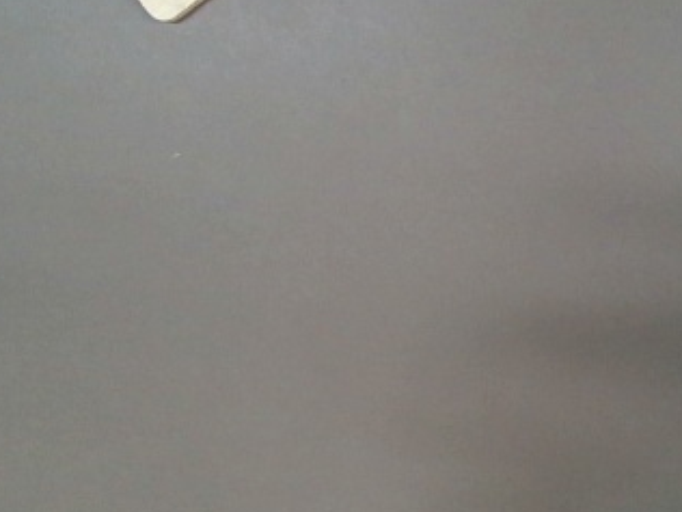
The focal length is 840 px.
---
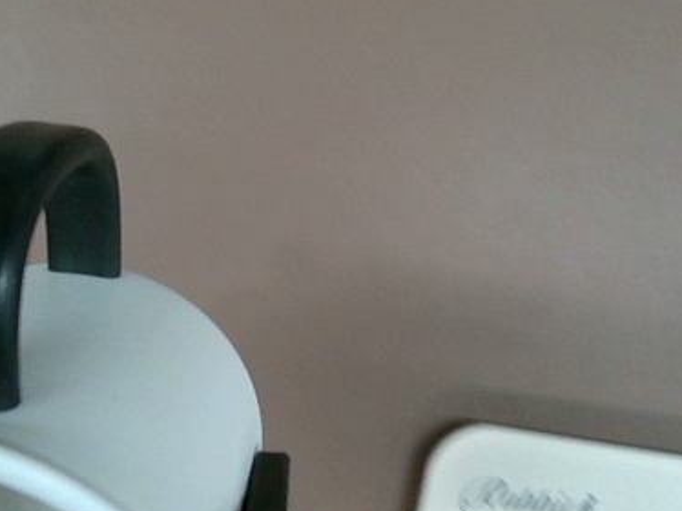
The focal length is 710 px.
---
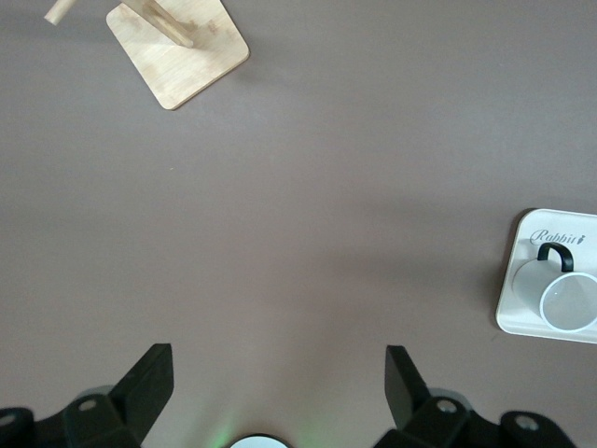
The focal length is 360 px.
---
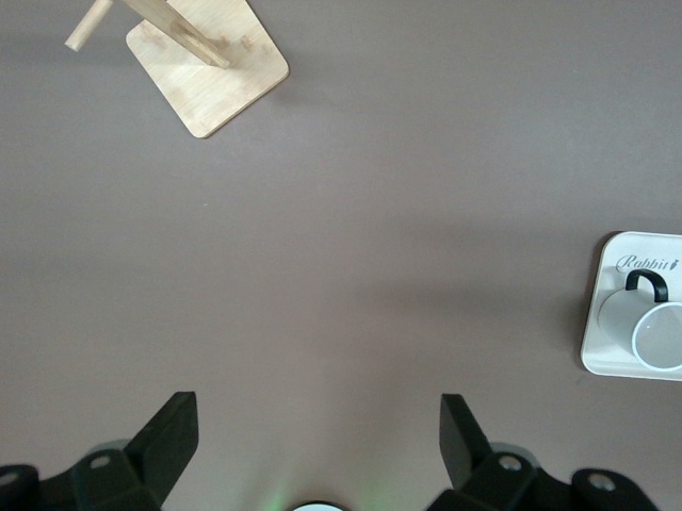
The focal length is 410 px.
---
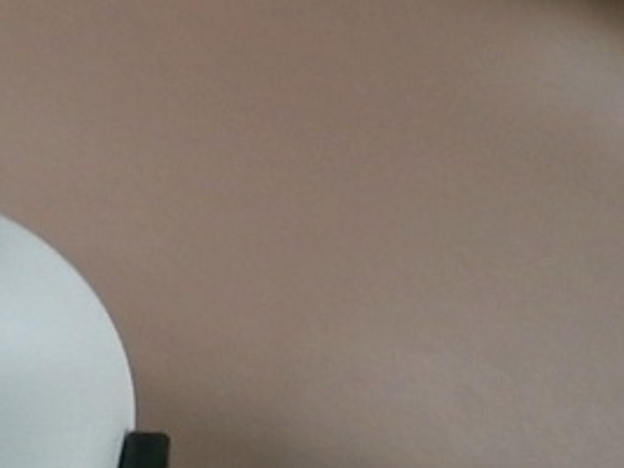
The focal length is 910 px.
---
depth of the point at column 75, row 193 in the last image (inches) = 18.6
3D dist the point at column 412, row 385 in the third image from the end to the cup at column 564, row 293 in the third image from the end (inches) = 23.0
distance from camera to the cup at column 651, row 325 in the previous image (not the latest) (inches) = 22.5
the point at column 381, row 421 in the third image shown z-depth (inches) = 26.5
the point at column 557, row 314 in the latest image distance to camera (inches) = 21.9
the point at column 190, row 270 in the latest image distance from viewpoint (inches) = 19.2
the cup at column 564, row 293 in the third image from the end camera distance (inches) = 22.1
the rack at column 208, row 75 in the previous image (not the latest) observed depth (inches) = 21.5
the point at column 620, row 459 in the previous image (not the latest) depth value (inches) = 26.0
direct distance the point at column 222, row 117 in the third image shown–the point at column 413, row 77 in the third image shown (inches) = 11.9
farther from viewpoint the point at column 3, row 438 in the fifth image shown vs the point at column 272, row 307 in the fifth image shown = point at column 272, row 307 in the fifth image shown
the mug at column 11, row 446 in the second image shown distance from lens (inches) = 3.6
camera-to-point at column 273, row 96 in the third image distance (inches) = 22.1
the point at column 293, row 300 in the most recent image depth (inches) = 19.9
